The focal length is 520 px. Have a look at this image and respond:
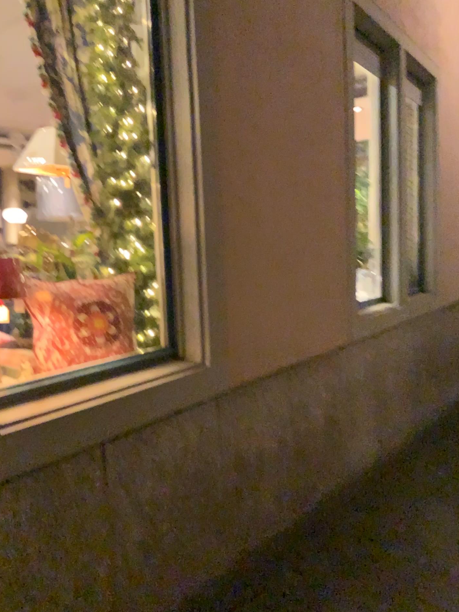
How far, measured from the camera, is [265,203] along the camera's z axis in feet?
8.33

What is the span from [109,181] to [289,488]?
5.75ft

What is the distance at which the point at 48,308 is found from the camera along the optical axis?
1.96 metres

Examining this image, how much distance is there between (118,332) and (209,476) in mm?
698

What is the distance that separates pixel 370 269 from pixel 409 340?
0.68 meters

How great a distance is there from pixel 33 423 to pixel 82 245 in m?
1.04

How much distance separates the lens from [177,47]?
209cm

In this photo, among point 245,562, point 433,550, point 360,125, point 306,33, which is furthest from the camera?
point 360,125

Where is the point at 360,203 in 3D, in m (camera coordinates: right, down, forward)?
(1.03, -0.80, 4.09)

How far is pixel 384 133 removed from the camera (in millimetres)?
4215

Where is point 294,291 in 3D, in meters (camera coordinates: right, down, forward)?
(0.35, -0.08, 2.78)

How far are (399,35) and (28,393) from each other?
408 centimetres

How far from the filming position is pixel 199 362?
7.14 ft

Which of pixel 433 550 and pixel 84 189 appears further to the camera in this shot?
pixel 433 550

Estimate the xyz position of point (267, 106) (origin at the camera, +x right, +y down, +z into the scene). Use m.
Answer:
(0.19, -0.98, 2.54)

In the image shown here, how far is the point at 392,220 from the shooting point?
4330 millimetres

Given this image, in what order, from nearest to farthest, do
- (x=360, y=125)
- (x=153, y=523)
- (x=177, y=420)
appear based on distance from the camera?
(x=153, y=523)
(x=177, y=420)
(x=360, y=125)

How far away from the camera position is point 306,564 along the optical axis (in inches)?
97.5

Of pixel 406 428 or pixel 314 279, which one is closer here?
pixel 314 279

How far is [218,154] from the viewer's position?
2.23 m

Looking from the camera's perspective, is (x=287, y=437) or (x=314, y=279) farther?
(x=314, y=279)

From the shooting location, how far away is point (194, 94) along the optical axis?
210 cm

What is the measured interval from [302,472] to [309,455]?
4.3 inches
